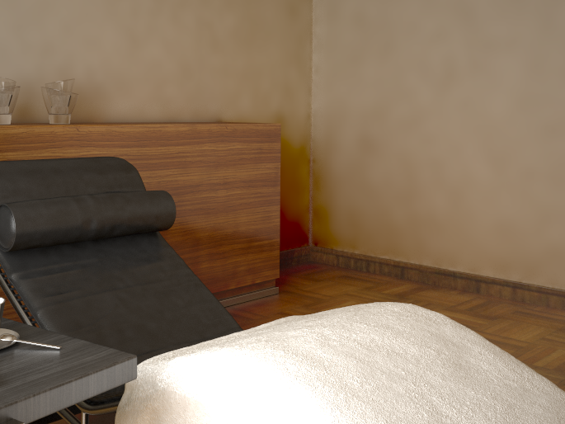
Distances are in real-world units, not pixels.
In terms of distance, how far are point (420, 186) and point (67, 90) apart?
2.12 m

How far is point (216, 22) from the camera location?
397 cm

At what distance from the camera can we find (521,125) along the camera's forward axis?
3.77m

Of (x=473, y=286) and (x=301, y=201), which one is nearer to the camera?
(x=473, y=286)

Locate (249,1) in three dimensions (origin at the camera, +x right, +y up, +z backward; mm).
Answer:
(-190, 1227, -4142)

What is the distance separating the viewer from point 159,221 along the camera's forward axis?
228cm

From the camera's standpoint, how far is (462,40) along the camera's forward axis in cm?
392

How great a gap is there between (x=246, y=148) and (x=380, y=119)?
1065 millimetres

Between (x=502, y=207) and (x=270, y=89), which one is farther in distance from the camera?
(x=270, y=89)

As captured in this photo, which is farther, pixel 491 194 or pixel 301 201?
pixel 301 201

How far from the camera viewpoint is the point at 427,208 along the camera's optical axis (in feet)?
13.7

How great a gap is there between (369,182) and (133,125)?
1.78 metres

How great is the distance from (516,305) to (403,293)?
564 millimetres

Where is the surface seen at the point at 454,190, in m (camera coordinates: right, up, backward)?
(0.94, 0.12, -4.06)

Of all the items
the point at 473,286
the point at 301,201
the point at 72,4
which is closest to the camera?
the point at 72,4

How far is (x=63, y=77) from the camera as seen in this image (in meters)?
3.29

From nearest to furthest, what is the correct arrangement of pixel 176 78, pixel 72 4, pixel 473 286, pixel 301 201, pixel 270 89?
pixel 72 4, pixel 176 78, pixel 473 286, pixel 270 89, pixel 301 201

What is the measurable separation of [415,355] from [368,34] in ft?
10.3

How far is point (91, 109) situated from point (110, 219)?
145cm

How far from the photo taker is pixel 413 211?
425cm

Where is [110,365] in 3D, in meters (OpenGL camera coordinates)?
(-0.30, -0.26, -1.29)

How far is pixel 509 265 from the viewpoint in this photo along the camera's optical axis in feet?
12.8

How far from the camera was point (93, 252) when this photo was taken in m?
2.16
